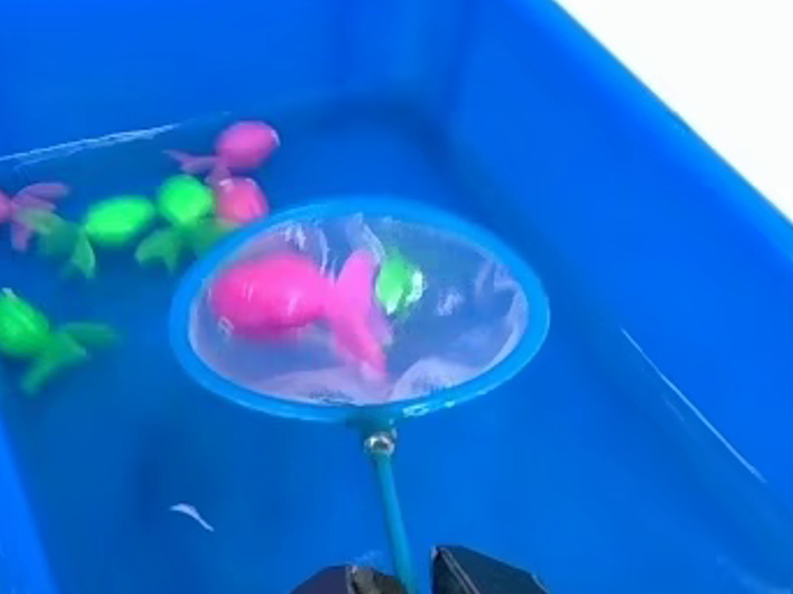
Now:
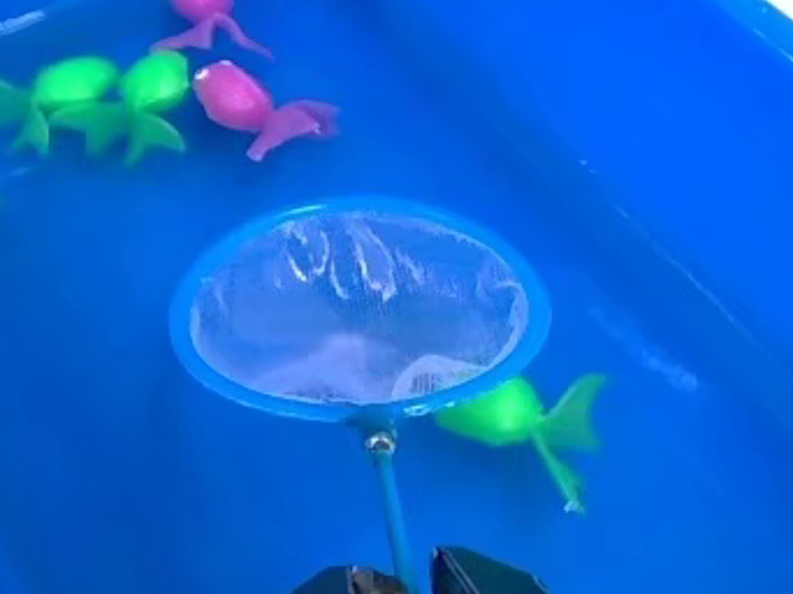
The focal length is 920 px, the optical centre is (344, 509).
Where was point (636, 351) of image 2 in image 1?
[631, 463]
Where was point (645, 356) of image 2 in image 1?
[639, 468]
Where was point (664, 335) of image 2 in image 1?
[658, 453]
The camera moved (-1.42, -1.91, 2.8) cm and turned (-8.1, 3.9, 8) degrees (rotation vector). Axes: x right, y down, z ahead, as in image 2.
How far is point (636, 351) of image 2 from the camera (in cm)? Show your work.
Match in image 1: (631, 463)
Lens distortion: small
Without the rotation = (631, 463) rotated by (8.1, -3.9, -8) degrees = (550, 298)
Shift in x = 550 - 636 = -86 px
Pixels from centre = 550 - 344 = 206 px
Depth = (focal length * move right - pixels from centre * move ahead) / shift = (920 * (-1.42) - 206 * 2.8) / (-86) = (-1306.4 - 576.8) / (-86) = -1883.2 / (-86) = 21.9 cm
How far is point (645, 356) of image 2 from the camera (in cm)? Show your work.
Match in image 1: (639, 468)
Lens distortion: small
Without the rotation = (639, 468) rotated by (8.1, -3.9, -8) degrees = (559, 302)
Shift in x = 559 - 645 = -86 px
Pixels from centre = 559 - 344 = 215 px
Depth = (focal length * move right - pixels from centre * move ahead) / shift = (920 * (-1.42) - 215 * 2.8) / (-86) = (-1306.4 - 602) / (-86) = -1908.4 / (-86) = 22.2 cm
